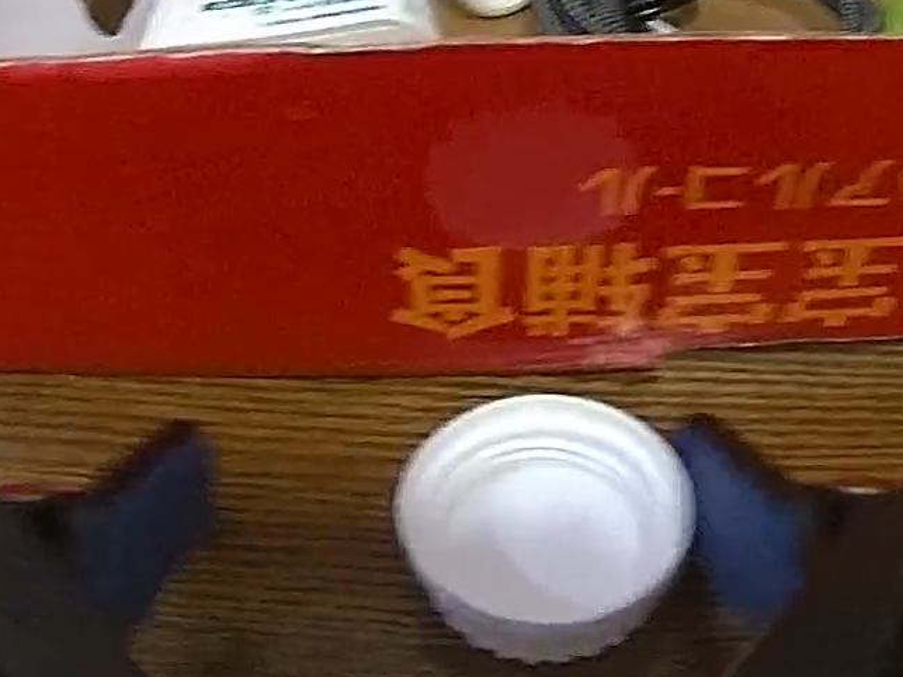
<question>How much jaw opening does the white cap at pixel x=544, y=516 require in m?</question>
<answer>About 0.040m.</answer>
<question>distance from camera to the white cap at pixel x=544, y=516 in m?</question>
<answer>About 0.139m.</answer>
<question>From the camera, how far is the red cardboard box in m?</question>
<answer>About 0.153m.</answer>
